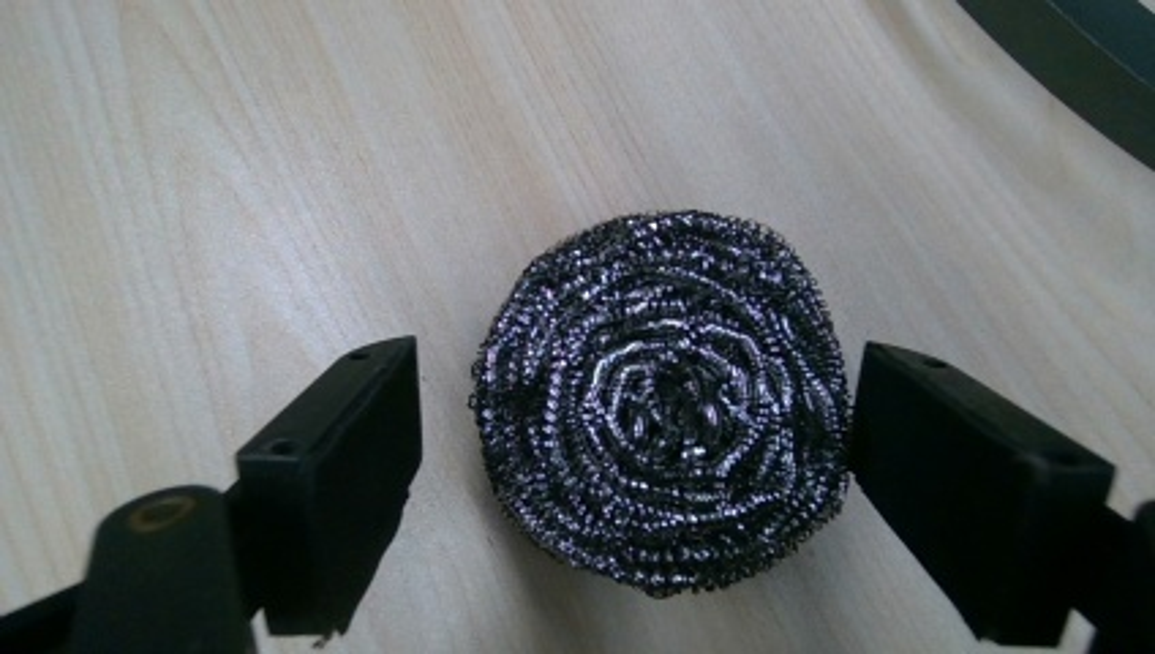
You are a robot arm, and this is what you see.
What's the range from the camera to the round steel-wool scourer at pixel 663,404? 3.3 in
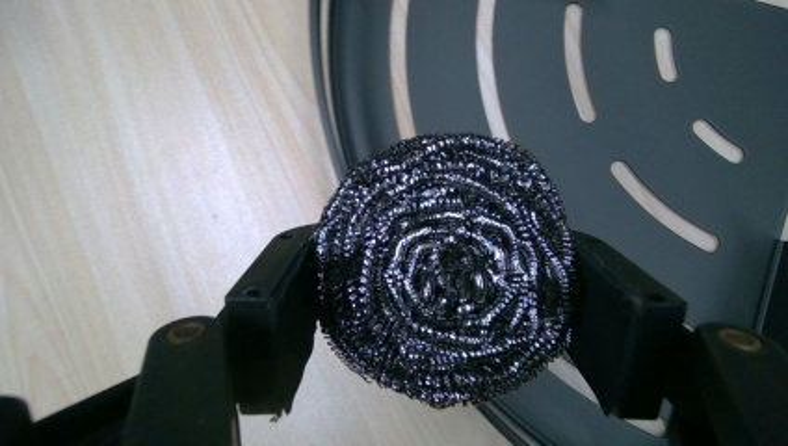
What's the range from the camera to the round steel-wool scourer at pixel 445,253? 2.6 in
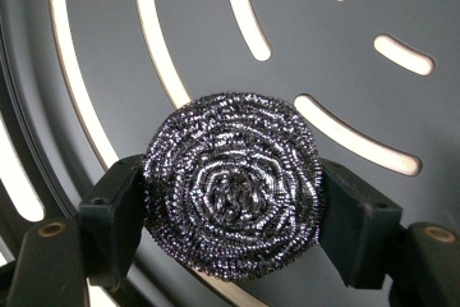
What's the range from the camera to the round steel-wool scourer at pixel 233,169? 2.7 in
